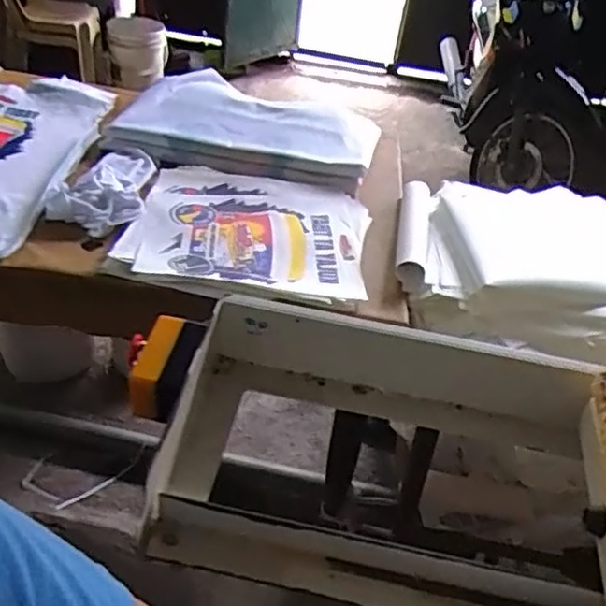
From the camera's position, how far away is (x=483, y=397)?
0.856m

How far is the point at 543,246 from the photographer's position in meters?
1.408

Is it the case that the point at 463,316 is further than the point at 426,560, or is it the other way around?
the point at 463,316

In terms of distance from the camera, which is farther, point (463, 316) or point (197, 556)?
point (463, 316)

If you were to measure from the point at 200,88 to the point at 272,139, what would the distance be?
0.290 m

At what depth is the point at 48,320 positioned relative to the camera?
1.177 metres

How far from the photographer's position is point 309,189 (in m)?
1.362

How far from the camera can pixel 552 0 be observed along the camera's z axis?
2.486 m

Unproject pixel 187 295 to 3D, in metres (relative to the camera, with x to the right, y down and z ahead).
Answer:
(-0.187, -0.013, 1.091)

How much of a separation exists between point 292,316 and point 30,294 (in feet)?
1.741

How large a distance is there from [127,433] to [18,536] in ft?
5.077

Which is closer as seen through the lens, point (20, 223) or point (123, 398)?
point (20, 223)

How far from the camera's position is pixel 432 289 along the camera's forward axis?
44.31 inches

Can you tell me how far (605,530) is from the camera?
671 millimetres

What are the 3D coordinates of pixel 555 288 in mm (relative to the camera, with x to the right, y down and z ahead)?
(415, -24, 1115)

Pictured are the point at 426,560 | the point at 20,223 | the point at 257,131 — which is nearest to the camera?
the point at 426,560

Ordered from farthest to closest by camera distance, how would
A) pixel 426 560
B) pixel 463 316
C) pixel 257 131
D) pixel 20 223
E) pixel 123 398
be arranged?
pixel 123 398, pixel 257 131, pixel 20 223, pixel 463 316, pixel 426 560

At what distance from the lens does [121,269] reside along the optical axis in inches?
43.32

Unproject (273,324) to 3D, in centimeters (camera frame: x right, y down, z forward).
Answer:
(-3.8, 2.8, 86.1)

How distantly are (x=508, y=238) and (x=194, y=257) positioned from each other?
27.13 inches

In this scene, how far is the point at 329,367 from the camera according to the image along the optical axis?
89.5 cm

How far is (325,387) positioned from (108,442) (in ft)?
3.497

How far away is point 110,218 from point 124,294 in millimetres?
171
